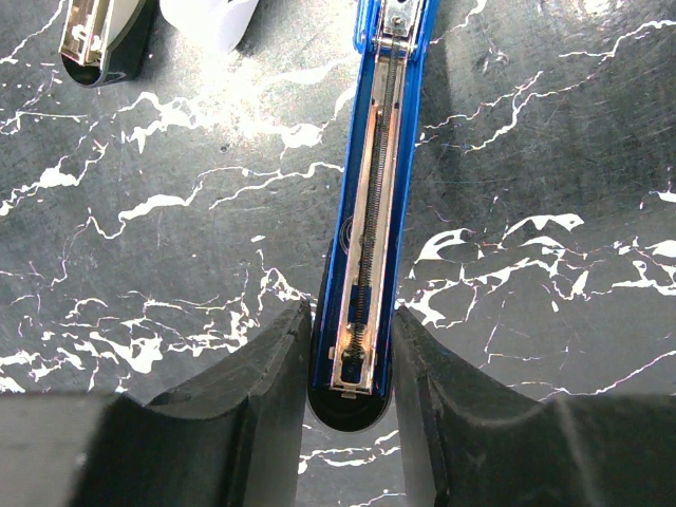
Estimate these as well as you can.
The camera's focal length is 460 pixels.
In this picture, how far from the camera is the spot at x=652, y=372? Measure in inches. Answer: 8.7
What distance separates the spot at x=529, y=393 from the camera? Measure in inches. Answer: 9.6
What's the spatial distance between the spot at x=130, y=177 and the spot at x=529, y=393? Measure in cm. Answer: 25.6
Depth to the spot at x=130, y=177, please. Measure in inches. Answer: 10.5
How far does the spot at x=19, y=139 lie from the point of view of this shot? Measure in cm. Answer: 28.0
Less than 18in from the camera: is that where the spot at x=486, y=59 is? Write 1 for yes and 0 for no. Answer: 1
